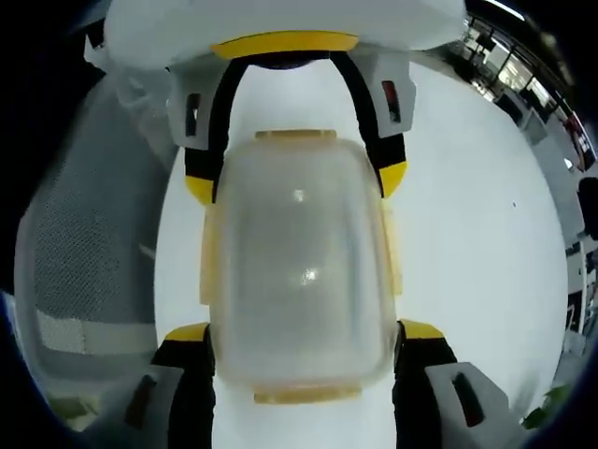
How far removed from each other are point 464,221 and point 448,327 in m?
0.143

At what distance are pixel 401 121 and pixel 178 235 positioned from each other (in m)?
0.225

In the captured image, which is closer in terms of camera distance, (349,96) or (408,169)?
(408,169)

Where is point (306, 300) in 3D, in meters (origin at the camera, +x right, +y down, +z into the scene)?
(0.002, 0.047, 0.126)

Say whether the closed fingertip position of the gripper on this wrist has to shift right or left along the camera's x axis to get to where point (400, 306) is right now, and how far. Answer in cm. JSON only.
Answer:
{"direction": "right", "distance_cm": 8.8}

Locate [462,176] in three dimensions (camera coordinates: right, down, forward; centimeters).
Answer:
(25.4, -8.6, 22.8)

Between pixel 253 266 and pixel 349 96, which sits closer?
pixel 253 266

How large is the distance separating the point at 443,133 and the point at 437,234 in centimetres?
20.9

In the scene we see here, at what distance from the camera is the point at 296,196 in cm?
14.4

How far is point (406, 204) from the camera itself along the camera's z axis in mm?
207

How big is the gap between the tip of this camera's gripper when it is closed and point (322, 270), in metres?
0.028

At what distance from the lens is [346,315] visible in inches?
4.84

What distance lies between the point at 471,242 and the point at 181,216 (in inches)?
14.48

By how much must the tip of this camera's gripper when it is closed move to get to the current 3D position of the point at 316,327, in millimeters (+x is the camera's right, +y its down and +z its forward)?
(-2, 9, -8)

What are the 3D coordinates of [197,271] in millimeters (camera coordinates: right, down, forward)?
(-107, 42, 179)

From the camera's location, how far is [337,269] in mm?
132

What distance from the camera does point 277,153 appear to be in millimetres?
150

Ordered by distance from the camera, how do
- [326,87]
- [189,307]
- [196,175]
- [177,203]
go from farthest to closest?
[326,87], [177,203], [189,307], [196,175]

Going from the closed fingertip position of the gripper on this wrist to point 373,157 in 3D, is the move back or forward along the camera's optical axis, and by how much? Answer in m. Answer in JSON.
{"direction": "back", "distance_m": 0.031}

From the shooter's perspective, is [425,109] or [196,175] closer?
[196,175]

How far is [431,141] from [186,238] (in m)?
0.369

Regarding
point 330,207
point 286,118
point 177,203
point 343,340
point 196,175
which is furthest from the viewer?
point 286,118

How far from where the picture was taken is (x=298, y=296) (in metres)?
0.126

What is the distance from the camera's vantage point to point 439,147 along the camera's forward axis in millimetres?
243

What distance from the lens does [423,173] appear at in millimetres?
223

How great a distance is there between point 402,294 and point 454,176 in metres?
0.201

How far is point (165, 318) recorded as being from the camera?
16.1 cm
